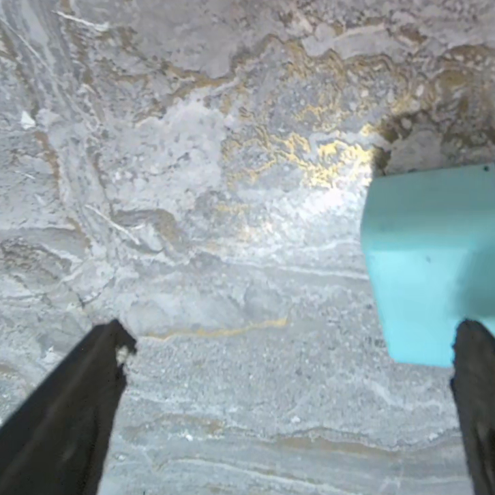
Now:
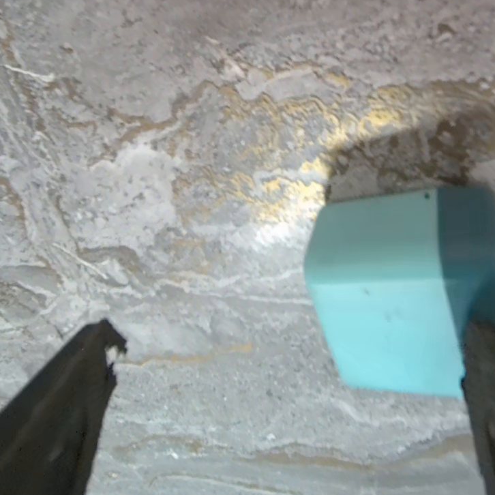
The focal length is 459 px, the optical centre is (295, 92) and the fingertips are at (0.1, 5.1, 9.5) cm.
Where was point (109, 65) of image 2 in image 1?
[169, 15]
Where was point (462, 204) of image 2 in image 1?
out of view
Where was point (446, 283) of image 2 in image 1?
out of view
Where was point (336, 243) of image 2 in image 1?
[391, 212]
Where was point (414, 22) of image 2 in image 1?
out of view
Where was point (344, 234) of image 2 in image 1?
[400, 204]
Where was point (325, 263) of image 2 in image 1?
[381, 231]
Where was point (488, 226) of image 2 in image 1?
out of view
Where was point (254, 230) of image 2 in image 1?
[304, 196]
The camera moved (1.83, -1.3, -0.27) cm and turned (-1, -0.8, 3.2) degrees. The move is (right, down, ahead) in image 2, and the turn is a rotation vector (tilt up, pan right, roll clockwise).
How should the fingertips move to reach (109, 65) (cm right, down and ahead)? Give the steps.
Same point in image 1: (169, 15)
Lens distortion: small
Without the rotation = (169, 15) rotated by (1, 0.8, -3.2) degrees = (171, 14)
Parallax in x = 171 - 109 = 62 px
Pixels from centre = 171 - 295 = -124 px
Depth = (focal length * move right - pixels from centre * move ahead) / parallax = (459 * 1.83 - (-124) * (-0.27)) / 62 = (839.97 - 33.48) / 62 = 806.49 / 62 = 13.0 cm
Right of the camera = (x - centre x) * depth / focal length = (109 - 295) * 13.0 / 459 = -5.3 cm
Down from the camera = (y - centre y) * depth / focal length = (65 - 92) * 13.0 / 459 = -0.8 cm
Offset = (right, down, depth) - fingertips = (-5.3, -0.8, 13.0) - (0.1, 5.1, 9.5) = (-5.4, -5.9, 3.5) cm
Would the fingertips close on that exact spot? no
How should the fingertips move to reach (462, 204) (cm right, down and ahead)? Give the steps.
Same point in image 1: out of view, so can't triangulate
Depth ≈ 10.8 cm
Right of the camera = (x - centre x) * depth / focal length = (462 - 295) * 10.8 / 459 = 3.9 cm
Down from the camera = (y - centre y) * depth / focal length = (204 - 92) * 10.8 / 459 = 2.6 cm
Offset = (right, down, depth) - fingertips = (3.9, 2.6, 10.8) - (0.1, 5.1, 9.5) = (3.8, -2.5, 1.3) cm
Would the fingertips close on that exact spot? no
